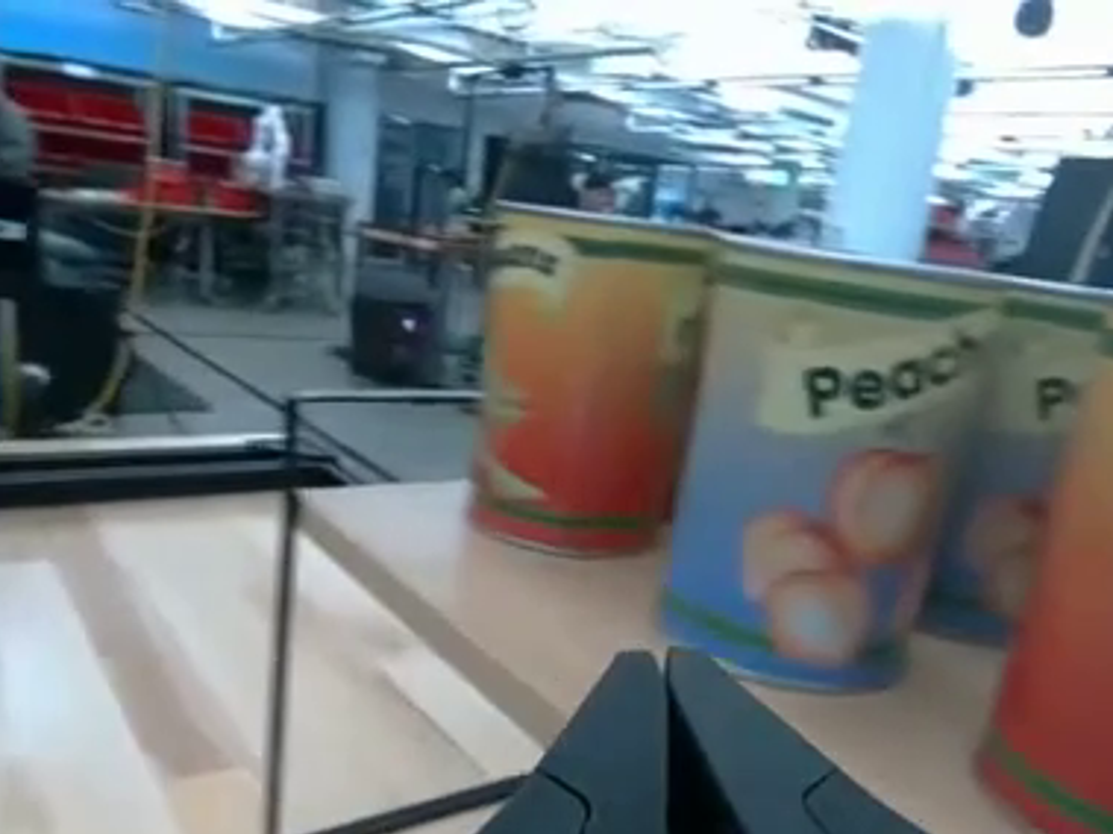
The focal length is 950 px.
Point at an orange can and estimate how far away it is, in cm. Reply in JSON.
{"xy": [597, 277], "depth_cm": 25.6}
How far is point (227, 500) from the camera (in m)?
0.720
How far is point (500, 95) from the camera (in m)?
4.720
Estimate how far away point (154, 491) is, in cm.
72.4
